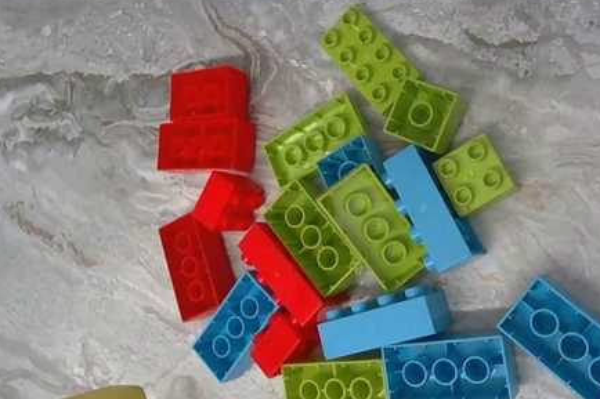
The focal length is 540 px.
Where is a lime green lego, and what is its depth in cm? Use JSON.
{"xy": [364, 53], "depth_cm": 31.1}
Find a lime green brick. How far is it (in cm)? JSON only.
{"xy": [358, 202], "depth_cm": 28.3}
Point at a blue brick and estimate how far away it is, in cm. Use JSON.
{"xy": [575, 347], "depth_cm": 24.6}
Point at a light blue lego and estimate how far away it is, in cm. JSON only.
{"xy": [244, 312], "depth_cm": 31.9}
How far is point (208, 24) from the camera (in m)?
0.38
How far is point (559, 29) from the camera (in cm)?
27.6
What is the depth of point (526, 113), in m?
0.28
